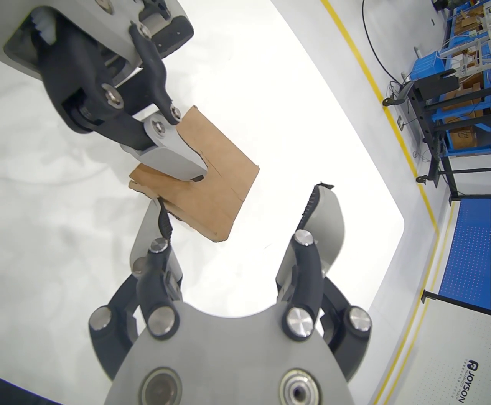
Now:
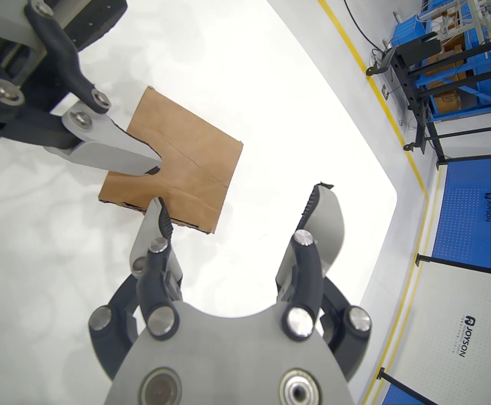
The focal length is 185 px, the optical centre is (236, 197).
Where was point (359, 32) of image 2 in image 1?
[379, 65]
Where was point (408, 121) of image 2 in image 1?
[422, 154]
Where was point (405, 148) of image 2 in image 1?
[417, 180]
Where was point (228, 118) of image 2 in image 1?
[251, 137]
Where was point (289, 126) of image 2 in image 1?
[305, 149]
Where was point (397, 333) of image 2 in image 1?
[395, 371]
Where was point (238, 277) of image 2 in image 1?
[243, 285]
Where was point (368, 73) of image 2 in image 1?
[384, 104]
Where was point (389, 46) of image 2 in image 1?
[407, 79]
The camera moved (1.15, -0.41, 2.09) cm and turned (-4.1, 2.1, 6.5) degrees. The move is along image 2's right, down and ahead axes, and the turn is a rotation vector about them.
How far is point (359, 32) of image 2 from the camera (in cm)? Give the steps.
Match in image 1: (379, 65)
Lens distortion: too large to triangulate
Estimated depth: about 144.1 cm
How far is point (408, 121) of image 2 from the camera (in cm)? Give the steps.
Match in image 1: (422, 154)
Lens distortion: too large to triangulate
Estimated depth: about 194.4 cm
